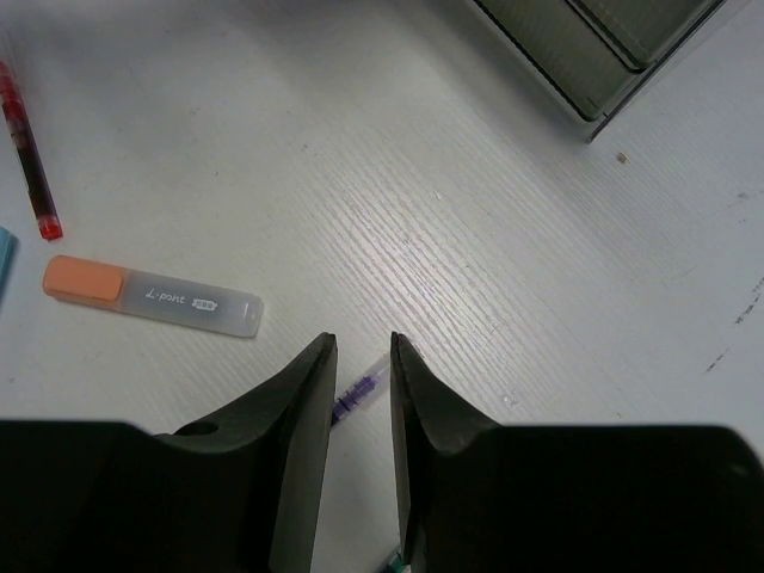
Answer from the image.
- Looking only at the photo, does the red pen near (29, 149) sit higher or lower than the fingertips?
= higher
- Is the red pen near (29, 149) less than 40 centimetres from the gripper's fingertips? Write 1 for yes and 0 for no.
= 1
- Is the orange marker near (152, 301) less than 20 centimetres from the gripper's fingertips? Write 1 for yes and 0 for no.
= 1
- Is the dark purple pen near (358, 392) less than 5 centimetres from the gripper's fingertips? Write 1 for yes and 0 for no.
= 0
